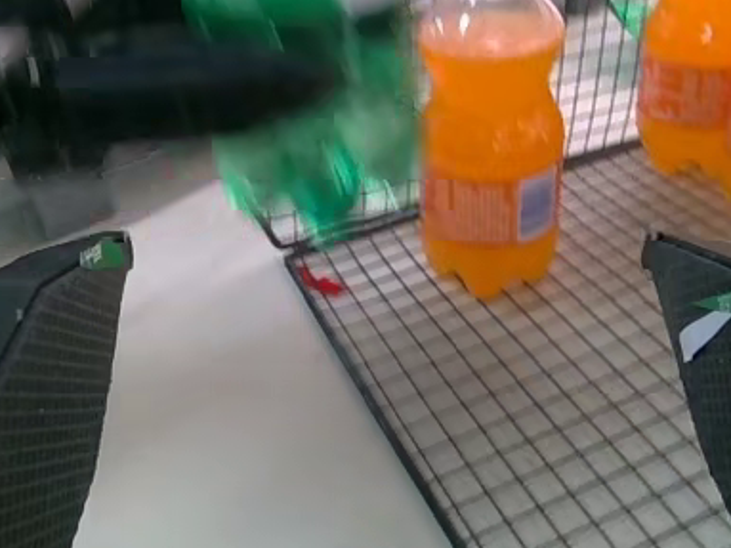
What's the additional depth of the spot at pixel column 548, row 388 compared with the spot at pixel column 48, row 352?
231 mm
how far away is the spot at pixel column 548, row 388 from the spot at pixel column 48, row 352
256 mm
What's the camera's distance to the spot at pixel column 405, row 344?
332 mm
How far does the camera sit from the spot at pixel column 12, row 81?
167 mm
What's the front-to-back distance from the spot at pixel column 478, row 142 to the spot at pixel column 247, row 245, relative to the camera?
97 mm
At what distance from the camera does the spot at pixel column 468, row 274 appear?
345 mm
